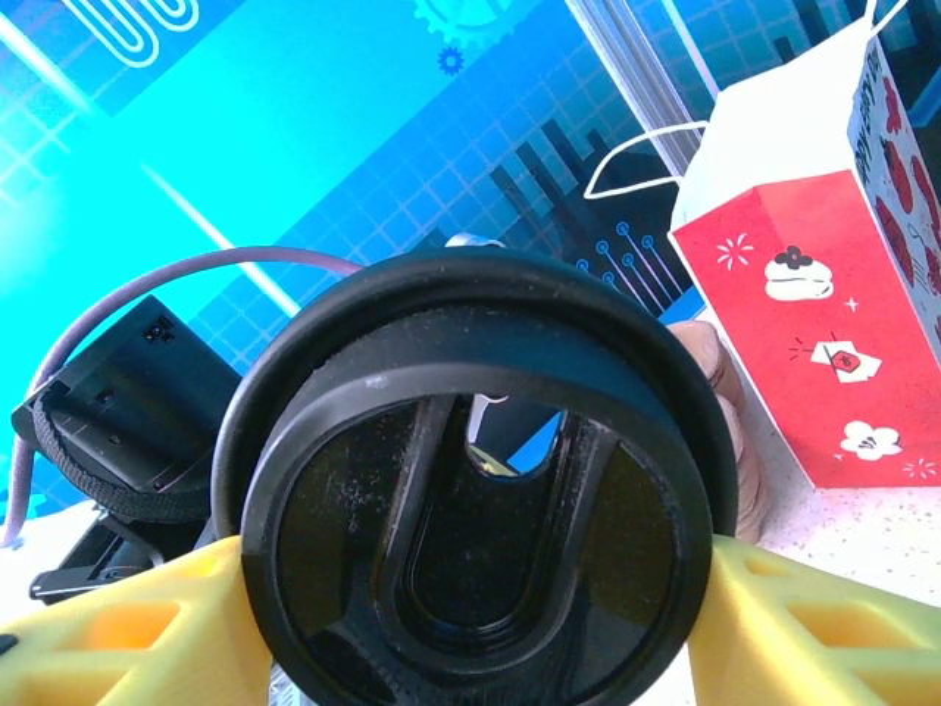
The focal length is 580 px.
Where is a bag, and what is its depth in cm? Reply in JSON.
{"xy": [804, 227], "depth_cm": 32.4}
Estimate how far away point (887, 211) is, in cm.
32.7
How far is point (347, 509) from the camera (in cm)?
8.0
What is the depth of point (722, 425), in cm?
9.0
